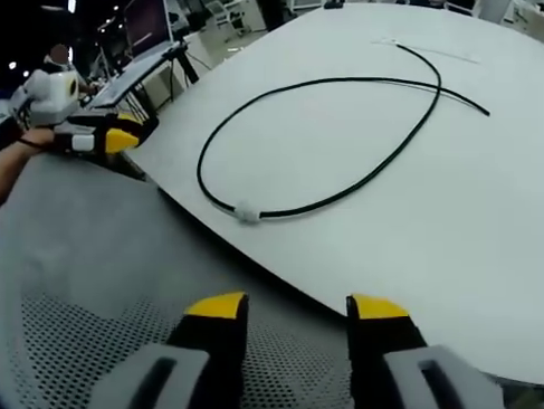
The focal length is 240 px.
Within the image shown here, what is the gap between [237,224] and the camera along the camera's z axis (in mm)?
279

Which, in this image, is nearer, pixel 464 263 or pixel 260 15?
pixel 464 263

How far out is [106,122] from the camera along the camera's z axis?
274 mm

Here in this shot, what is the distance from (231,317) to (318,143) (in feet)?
0.868

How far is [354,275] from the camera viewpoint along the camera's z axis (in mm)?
198

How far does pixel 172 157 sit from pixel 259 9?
12.331ft

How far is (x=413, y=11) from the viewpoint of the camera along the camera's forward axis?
1.831 ft

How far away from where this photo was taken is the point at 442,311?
14.7 centimetres

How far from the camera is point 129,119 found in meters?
0.292

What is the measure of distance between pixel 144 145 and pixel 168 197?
23.6 cm

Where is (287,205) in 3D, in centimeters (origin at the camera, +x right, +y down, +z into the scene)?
(1.8, 0.1, 26.9)

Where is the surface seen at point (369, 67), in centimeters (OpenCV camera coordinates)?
(18.5, -27.1, 38.0)

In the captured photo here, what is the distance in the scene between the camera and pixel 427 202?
0.206 metres

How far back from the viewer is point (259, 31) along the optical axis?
11.343 feet

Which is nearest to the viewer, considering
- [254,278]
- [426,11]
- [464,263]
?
[464,263]

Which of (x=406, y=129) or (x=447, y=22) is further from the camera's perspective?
(x=447, y=22)

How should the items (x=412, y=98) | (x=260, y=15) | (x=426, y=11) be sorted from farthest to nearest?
(x=260, y=15) > (x=426, y=11) > (x=412, y=98)

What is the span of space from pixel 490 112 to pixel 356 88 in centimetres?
23.7

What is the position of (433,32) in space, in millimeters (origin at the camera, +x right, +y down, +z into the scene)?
(442, -488, 414)

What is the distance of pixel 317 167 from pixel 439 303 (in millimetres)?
206

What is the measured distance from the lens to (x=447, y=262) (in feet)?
0.550

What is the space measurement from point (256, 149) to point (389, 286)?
0.846 ft

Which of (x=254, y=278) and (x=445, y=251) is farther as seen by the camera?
(x=254, y=278)
